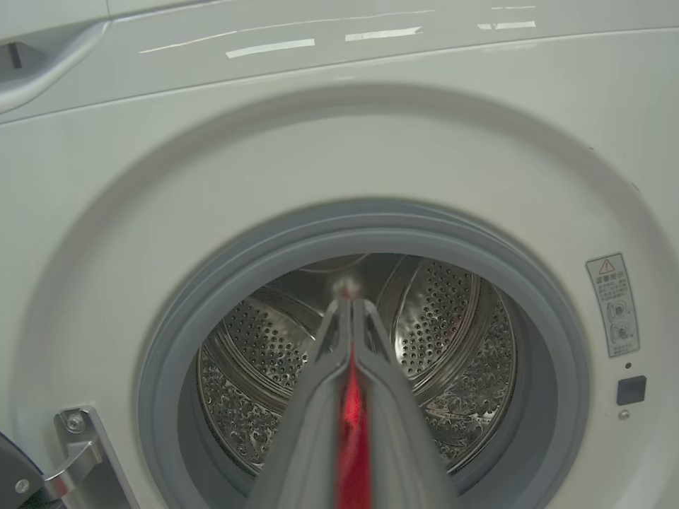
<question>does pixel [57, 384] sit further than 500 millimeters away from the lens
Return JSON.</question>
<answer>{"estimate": false}</answer>
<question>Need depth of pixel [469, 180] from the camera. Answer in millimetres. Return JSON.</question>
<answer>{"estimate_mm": 206}</answer>
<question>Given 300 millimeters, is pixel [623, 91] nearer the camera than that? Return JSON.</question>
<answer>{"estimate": true}</answer>
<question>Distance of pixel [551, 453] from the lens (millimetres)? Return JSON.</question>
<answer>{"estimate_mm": 247}</answer>
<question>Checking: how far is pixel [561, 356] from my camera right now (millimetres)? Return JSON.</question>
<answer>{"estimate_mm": 234}</answer>
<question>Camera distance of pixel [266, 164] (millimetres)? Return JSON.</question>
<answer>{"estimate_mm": 199}</answer>
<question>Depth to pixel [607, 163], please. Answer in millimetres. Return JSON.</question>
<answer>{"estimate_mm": 199}</answer>
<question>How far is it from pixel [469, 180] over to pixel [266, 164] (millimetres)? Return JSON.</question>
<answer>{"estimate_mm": 119}</answer>
